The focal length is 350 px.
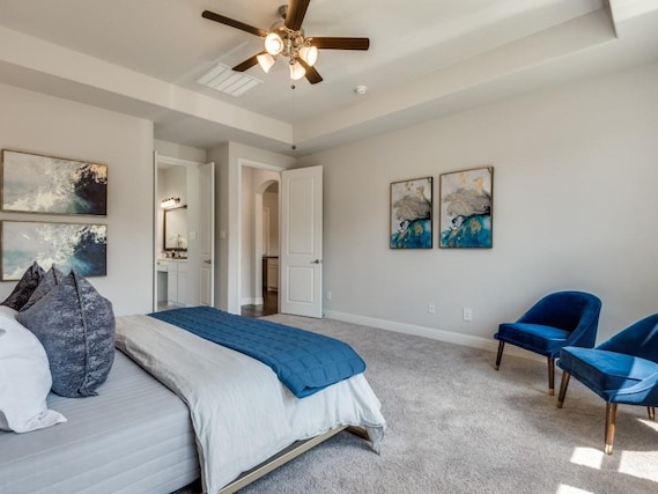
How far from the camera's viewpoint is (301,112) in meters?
4.58

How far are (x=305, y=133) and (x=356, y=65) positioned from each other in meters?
1.61

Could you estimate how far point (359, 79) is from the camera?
3656mm

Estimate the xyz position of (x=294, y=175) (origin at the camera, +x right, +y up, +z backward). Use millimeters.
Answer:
(-536, 1111, -5483)

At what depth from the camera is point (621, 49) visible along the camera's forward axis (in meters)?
2.65

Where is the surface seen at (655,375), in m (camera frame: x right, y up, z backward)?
(1.68, -0.66, -1.82)

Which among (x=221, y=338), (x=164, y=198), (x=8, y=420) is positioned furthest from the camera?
(x=164, y=198)

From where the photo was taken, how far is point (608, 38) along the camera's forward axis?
2.57 m

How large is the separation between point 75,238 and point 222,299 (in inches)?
78.6

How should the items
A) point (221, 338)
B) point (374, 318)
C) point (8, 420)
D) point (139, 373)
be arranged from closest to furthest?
point (8, 420), point (139, 373), point (221, 338), point (374, 318)

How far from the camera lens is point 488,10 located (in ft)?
8.66

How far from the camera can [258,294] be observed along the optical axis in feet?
22.7

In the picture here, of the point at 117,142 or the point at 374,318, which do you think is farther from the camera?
the point at 374,318

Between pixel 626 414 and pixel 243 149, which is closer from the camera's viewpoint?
pixel 626 414

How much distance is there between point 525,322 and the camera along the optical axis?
312cm

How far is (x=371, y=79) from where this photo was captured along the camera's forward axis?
144 inches

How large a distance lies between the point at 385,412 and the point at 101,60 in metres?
3.88

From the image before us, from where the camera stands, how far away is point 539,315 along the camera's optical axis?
309 centimetres

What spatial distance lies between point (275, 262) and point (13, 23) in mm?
5933

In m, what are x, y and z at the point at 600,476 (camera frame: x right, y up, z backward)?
(1.30, -1.10, -1.69)

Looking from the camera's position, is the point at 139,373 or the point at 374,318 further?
the point at 374,318

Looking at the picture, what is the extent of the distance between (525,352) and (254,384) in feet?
9.97

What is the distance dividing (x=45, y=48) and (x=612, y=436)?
15.9ft
